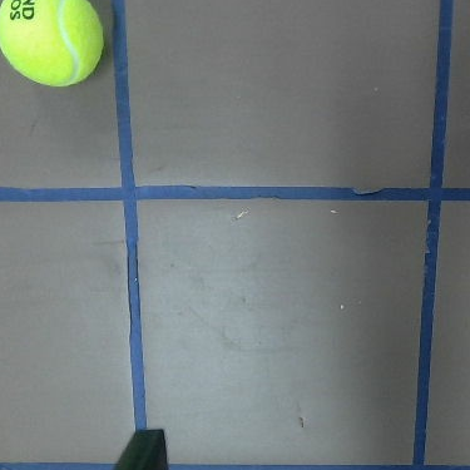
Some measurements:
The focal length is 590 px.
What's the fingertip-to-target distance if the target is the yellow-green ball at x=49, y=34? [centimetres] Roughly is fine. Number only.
35
